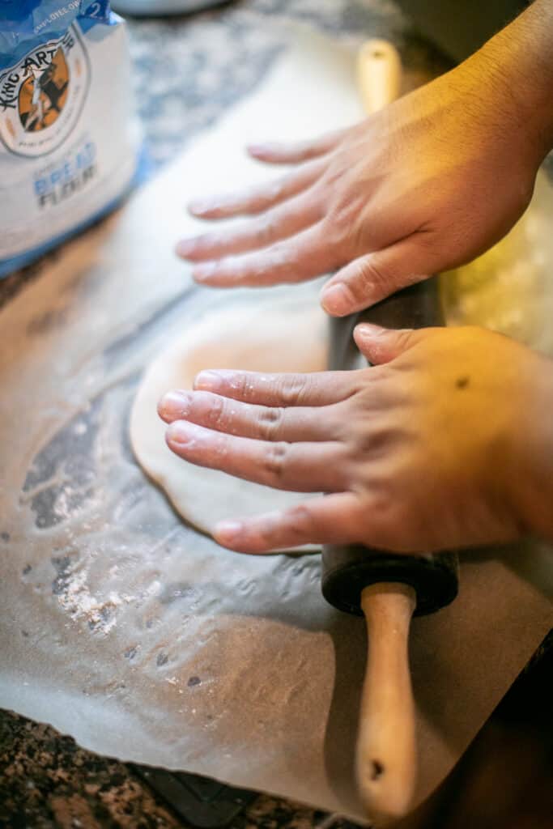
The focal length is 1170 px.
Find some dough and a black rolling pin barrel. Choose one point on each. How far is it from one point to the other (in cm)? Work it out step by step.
Dough: at (227, 348), depth ≈ 64.0 cm
Black rolling pin barrel: at (359, 556), depth ≈ 50.6 cm
Difference across the image ≈ 11.6 cm
Depth difference = 64.0 - 50.6 = 13.4 cm
Total distance = √(difference across the image² + depth difference²) = √(11.6² + 13.4²) = 17.7 cm
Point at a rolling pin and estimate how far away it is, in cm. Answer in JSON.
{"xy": [380, 567], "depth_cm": 50.4}
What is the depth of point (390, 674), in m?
0.497
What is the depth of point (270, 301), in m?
0.678
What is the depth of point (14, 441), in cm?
63.3
